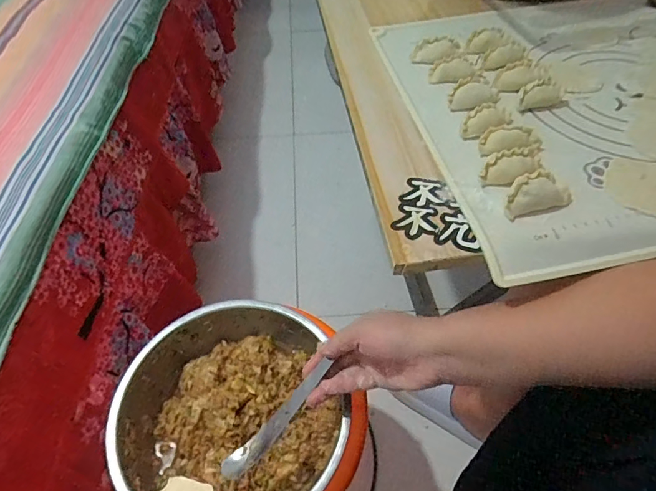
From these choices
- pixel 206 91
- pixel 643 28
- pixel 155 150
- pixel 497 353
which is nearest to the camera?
pixel 497 353

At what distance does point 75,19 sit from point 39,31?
5.9 centimetres

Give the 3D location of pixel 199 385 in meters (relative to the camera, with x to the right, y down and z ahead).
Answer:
(-0.141, 0.154, 0.473)

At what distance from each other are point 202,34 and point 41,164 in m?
0.840

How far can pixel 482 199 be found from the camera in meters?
0.376

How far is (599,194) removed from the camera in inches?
14.71

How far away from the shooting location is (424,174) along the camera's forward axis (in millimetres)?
399

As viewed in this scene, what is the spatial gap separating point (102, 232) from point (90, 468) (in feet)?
0.935

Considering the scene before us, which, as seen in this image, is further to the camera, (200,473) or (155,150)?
(155,150)

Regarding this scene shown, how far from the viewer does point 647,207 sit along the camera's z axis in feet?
1.189

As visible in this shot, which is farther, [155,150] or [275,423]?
[155,150]

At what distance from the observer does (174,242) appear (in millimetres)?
789

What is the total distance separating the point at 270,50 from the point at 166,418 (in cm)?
136.3

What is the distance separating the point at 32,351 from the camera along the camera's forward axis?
428mm

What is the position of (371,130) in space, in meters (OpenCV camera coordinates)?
(0.043, -0.115, 0.431)

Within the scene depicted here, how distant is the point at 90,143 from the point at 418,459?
27.55 inches

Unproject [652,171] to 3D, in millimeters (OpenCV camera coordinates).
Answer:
(288, -66, 382)

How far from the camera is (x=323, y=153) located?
1.234m

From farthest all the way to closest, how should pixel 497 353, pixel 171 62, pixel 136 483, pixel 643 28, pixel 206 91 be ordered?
pixel 206 91, pixel 171 62, pixel 643 28, pixel 136 483, pixel 497 353

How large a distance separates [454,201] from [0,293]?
0.424 metres

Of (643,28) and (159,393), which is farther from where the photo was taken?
(643,28)

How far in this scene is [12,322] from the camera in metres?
0.400

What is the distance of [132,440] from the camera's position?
42.7 centimetres
